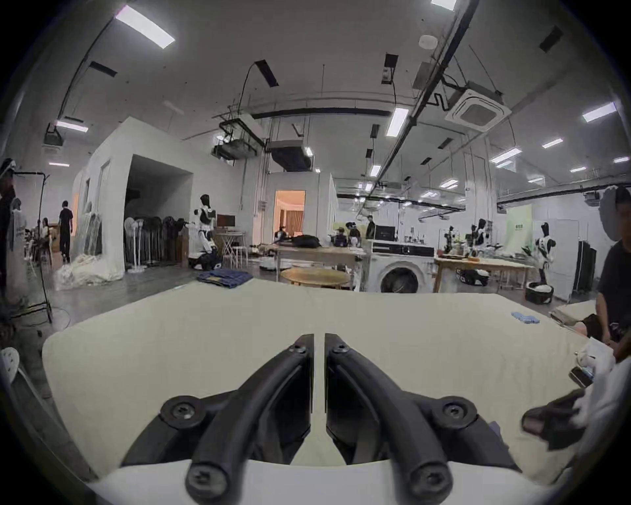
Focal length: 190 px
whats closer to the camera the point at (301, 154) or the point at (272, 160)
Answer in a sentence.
The point at (301, 154) is closest.
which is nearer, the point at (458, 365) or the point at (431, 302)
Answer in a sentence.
Pretty sure it's the point at (458, 365).
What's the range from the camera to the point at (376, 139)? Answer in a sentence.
It's about 6.85m away.
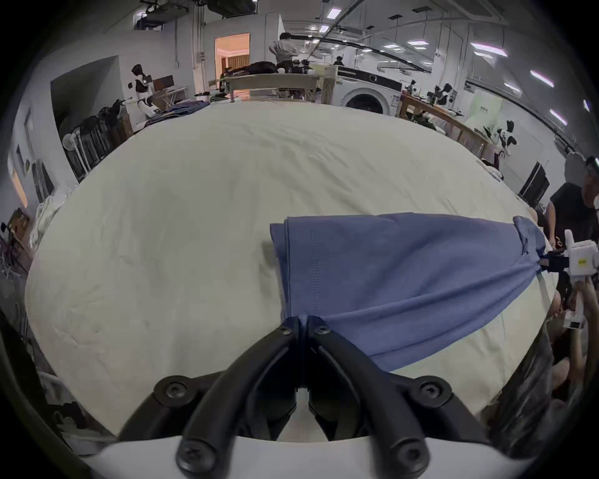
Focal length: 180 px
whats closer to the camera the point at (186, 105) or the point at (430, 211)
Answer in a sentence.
The point at (430, 211) is closest.
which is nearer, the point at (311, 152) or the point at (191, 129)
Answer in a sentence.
Pretty sure it's the point at (311, 152).
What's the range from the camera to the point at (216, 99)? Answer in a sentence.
It's about 2.46m away.
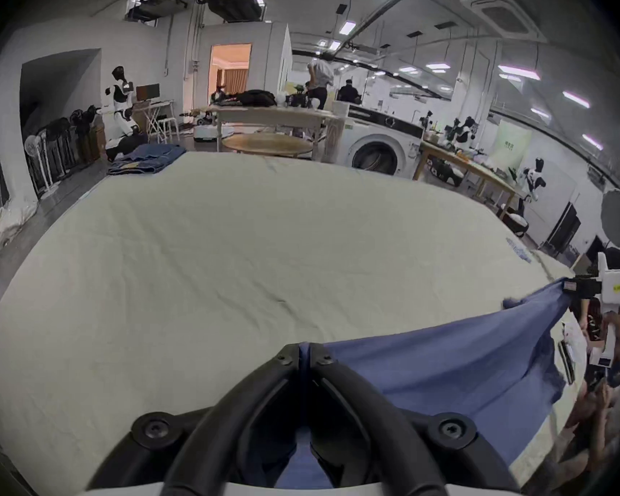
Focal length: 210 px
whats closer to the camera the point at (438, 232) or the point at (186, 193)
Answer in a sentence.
The point at (186, 193) is closest.
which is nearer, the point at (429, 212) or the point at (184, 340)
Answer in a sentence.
Pretty sure it's the point at (184, 340).
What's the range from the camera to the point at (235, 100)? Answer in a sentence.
It's about 1.18m away.
